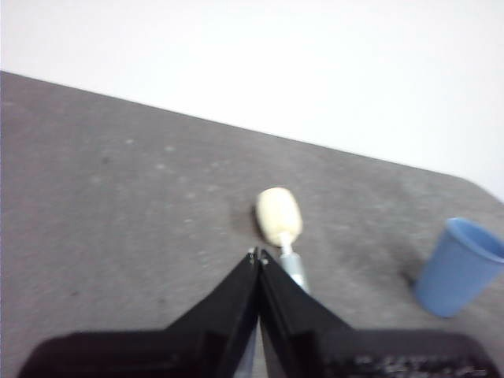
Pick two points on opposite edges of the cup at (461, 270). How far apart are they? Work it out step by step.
Actual span ≈ 12.6 cm
Edge pixels: (436, 315), (485, 228)
Span in pixels = √((485 − 436)² + (315 − 228)²) = 100 px
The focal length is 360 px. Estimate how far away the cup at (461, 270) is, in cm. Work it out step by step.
Distance from the camera = focal length × actual span ÷ span in pixels = 360 × 12.6 ÷ 100 = 45.4 cm
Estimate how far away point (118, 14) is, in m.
0.638
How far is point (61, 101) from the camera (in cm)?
62.2
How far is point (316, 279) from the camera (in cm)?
43.3
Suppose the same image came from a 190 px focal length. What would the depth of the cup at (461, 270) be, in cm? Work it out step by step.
Distance from the camera = focal length × actual span ÷ span in pixels = 190 × 12.6 ÷ 100 = 23.9 cm
